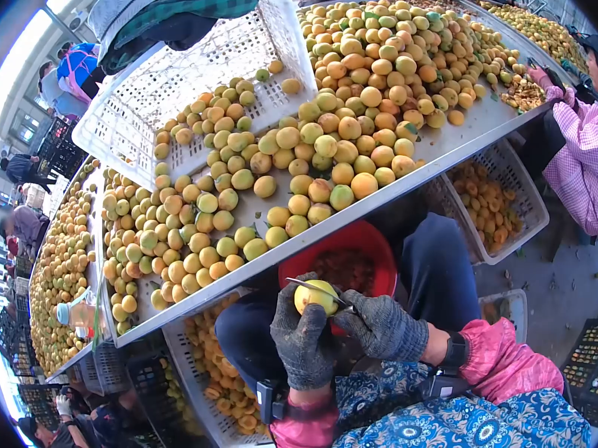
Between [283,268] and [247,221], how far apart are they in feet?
0.556

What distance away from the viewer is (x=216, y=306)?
674 mm

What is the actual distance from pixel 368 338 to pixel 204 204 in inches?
16.37

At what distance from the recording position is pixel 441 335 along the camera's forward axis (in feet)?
0.751

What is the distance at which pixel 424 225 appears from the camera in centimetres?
35.0

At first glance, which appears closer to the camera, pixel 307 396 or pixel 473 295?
pixel 307 396

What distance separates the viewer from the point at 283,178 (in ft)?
1.704

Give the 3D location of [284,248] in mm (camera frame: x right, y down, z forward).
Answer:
(-25, 41, 397)

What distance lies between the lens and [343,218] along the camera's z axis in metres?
0.389

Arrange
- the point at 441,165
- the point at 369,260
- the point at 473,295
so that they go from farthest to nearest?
the point at 369,260
the point at 441,165
the point at 473,295

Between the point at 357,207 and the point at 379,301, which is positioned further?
the point at 357,207

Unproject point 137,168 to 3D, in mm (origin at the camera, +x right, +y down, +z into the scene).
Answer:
(-445, -160, 505)

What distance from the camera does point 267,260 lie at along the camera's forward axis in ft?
1.309

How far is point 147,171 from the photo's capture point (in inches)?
21.83

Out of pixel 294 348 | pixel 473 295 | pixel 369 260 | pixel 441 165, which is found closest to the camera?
pixel 294 348

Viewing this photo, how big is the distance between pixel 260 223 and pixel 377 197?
24.8cm

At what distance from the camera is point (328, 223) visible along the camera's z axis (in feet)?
1.287

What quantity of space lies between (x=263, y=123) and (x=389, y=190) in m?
0.362

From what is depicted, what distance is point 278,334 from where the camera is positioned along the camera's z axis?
9.88 inches

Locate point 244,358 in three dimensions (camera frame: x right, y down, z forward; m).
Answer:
(-0.095, 0.226, 0.334)

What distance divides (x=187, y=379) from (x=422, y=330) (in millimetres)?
754

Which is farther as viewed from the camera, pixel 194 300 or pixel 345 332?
pixel 194 300

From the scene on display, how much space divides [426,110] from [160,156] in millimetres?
739
